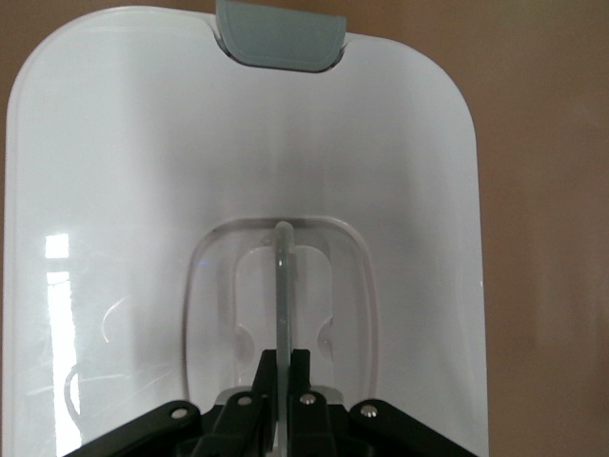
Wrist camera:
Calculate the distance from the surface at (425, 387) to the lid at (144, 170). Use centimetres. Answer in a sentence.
My estimate is 19.8 cm.

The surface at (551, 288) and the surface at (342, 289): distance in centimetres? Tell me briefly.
Around 33.7 cm, point to point.

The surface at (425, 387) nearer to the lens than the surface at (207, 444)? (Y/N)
N.

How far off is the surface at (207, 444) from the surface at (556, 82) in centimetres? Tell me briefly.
Somewhere around 52.3 cm.

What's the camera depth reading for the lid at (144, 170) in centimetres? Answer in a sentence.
It's roughly 19.3 cm from the lens.

